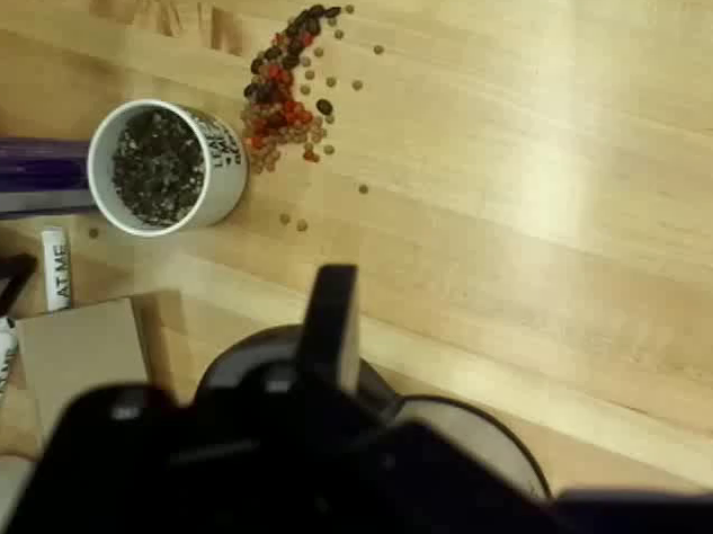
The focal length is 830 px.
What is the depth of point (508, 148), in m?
0.490
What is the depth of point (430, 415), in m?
0.493
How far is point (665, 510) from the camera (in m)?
0.092
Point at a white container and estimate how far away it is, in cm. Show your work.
Pixel: (223, 157)
Edges: (88, 167), (246, 167)
Size in pixels = 246 - 88 = 158 px
Actual size ≈ 9.2 cm
Distance from the camera = focal length × actual size / size in pixels = 830 × 9.2 / 158 = 48.3 cm
